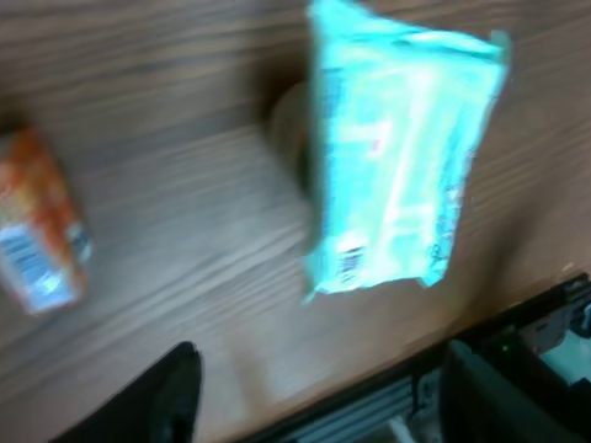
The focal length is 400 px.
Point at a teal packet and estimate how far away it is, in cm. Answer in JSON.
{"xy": [404, 160], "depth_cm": 15.5}
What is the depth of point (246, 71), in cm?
22.3
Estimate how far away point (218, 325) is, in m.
0.301
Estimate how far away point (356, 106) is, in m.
0.141
